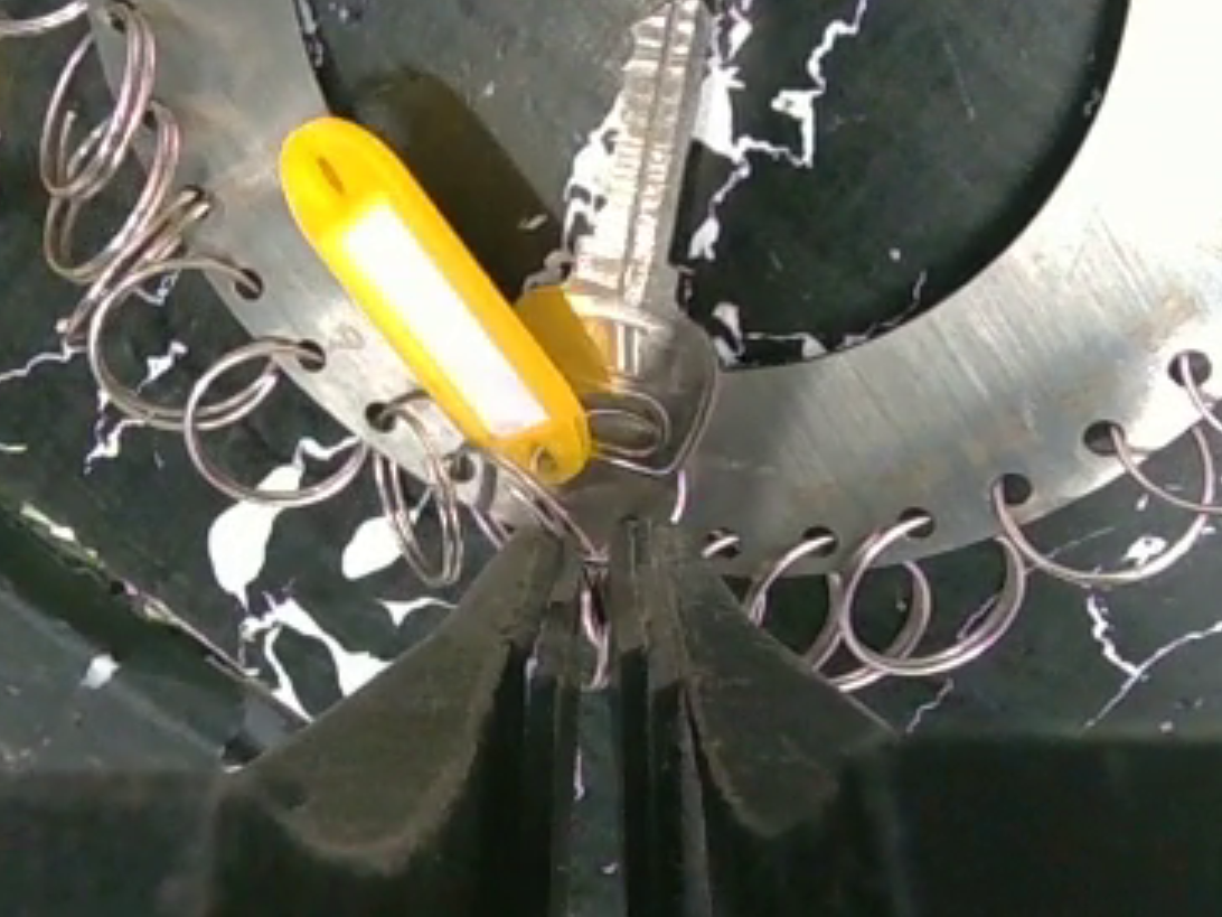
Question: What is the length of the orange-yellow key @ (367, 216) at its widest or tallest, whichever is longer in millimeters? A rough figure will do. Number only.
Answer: 49

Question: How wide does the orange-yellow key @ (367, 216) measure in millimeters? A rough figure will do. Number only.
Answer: 13

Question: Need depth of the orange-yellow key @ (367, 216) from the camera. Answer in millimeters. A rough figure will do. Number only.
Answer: 142

